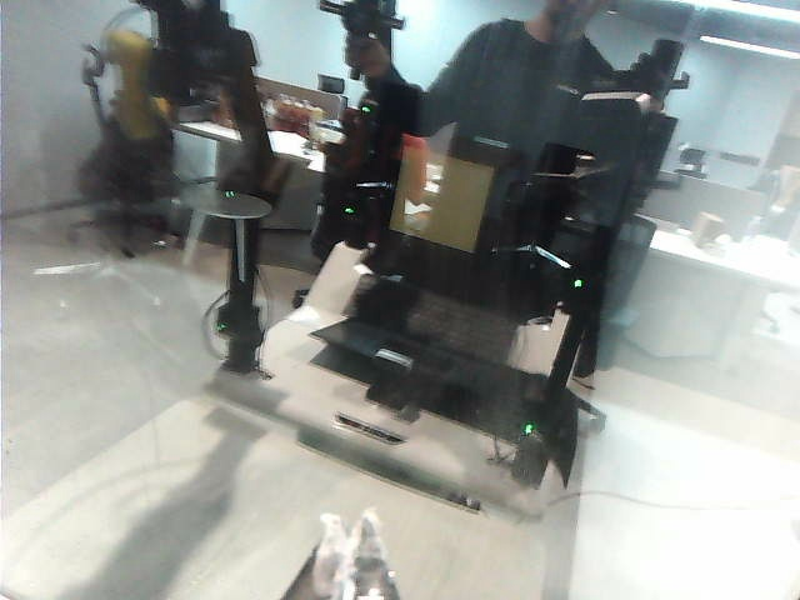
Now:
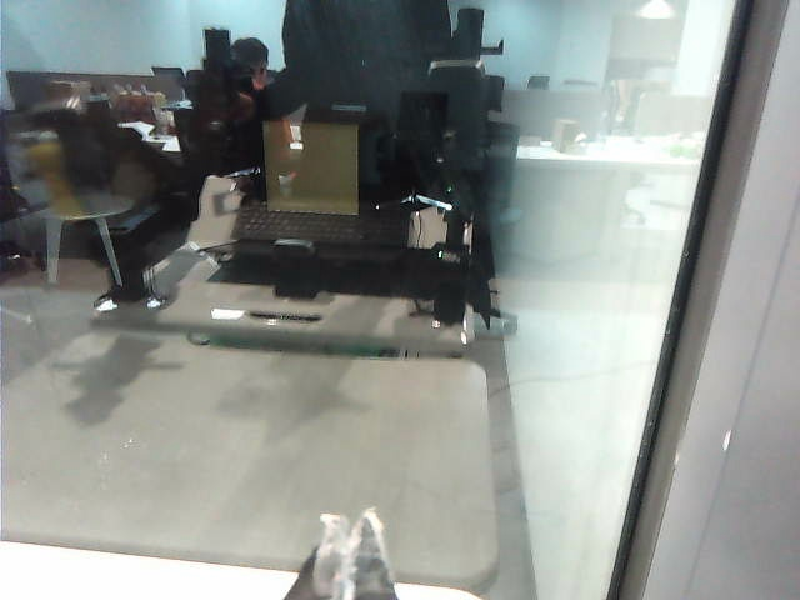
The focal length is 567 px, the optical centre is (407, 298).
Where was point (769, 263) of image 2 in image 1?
out of view
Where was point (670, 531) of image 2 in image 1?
out of view
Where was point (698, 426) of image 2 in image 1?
out of view
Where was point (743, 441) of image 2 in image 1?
out of view
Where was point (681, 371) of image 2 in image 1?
out of view
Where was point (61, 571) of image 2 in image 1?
out of view
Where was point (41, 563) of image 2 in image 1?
out of view
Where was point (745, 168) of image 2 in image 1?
out of view
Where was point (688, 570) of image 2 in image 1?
out of view
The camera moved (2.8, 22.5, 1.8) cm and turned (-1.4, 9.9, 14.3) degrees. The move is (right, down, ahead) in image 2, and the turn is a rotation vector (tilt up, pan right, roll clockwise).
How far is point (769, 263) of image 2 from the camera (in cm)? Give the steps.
In image 1: out of view, so can't triangulate
Depth by eye ≈ 38.3 cm
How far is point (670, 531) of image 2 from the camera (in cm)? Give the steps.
In image 1: out of view, so can't triangulate
Depth by eye ≈ 47.3 cm
